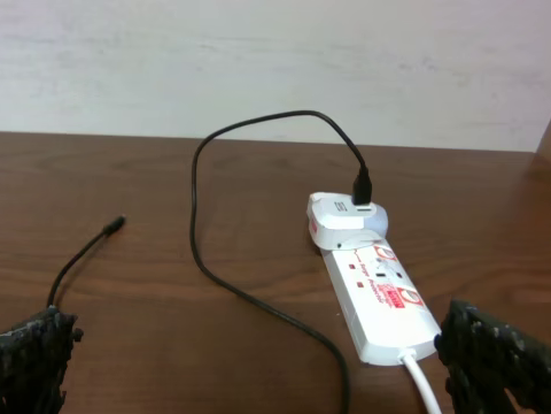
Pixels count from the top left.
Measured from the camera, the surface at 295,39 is 0.54 metres away.
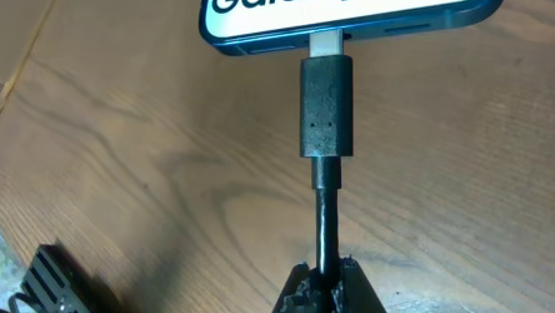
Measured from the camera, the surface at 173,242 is 0.43 metres away.
